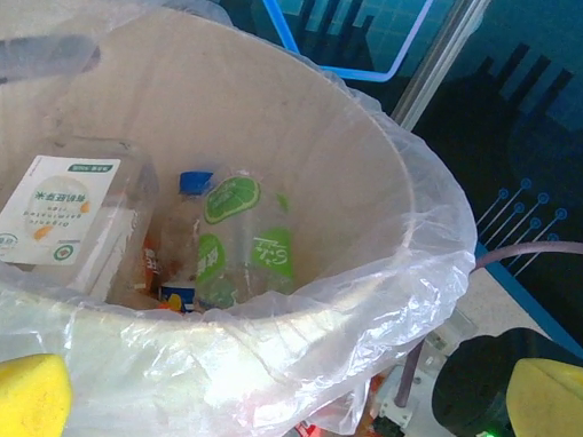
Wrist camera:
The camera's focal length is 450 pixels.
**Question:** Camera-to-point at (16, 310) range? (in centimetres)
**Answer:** 12.2 centimeters

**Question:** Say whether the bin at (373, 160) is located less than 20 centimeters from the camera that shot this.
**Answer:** no

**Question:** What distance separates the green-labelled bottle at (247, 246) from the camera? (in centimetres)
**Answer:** 28.7 centimeters

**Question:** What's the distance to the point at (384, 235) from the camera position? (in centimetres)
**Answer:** 22.6 centimeters

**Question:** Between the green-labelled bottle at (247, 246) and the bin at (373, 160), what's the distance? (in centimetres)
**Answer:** 9.6 centimeters

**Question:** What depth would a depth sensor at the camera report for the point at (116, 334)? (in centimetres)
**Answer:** 12.7 centimeters

